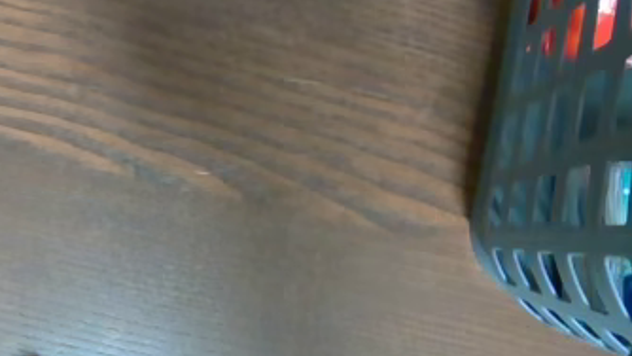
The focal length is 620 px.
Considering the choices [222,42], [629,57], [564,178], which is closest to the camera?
[629,57]

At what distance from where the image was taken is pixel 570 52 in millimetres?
268

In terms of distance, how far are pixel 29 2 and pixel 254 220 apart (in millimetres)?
168

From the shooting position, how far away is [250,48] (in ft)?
1.10

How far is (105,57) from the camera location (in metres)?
0.32

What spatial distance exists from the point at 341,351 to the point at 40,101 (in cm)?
20.6

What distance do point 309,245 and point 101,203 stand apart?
112mm

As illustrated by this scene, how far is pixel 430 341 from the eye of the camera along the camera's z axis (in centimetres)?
34.2

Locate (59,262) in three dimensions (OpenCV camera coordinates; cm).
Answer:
(-13.1, 4.3, 30.0)

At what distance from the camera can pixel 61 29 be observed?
0.31 m

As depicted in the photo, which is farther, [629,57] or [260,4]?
[260,4]

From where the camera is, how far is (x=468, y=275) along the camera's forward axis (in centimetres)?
35.1

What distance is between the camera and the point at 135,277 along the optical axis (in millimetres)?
308

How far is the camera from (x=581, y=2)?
0.27 metres

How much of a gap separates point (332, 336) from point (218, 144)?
0.12 m

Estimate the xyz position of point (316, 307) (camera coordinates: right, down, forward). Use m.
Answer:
(-0.001, 0.068, 0.329)

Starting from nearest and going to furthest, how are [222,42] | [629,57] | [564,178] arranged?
[629,57] → [564,178] → [222,42]

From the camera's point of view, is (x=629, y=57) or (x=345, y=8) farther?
(x=345, y=8)

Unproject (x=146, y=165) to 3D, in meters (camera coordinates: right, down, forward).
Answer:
(-0.089, -0.006, 0.315)

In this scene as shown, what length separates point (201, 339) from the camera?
31.3 cm

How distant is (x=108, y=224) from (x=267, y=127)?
9.9cm
